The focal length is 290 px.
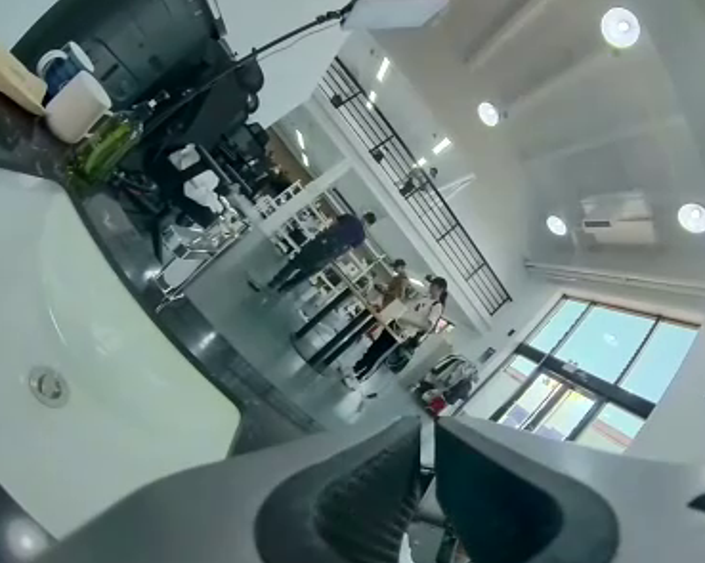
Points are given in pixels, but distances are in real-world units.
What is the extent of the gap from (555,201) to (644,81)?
3662mm

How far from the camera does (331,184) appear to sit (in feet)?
20.600

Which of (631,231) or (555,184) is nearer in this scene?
(631,231)

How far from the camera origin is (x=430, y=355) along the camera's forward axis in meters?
6.811

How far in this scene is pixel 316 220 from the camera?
660.8 centimetres

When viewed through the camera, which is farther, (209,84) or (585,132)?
(585,132)

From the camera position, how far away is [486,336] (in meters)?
6.522

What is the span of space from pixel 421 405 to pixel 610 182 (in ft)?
21.377

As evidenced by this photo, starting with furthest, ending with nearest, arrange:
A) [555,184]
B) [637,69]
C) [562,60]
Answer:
[555,184]
[562,60]
[637,69]

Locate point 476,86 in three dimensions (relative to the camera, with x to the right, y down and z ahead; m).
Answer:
(2.843, -4.915, 5.816)

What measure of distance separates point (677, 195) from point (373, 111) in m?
6.730

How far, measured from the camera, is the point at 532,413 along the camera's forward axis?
15.170 ft

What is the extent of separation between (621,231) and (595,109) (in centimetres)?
255.1

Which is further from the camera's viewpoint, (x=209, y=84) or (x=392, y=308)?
(x=392, y=308)

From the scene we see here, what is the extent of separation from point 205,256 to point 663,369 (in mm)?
6104

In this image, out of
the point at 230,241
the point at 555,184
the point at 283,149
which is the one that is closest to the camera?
the point at 230,241

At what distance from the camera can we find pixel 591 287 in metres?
4.911

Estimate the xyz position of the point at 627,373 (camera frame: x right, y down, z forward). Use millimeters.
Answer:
(4732, 1737, 3486)

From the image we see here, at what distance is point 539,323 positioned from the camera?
18.880ft

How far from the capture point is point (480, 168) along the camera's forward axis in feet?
20.876

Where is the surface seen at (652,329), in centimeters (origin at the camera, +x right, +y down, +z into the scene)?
(544.4, 97.9, 347.1)

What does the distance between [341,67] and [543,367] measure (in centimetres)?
838.0

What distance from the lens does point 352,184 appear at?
675.6cm
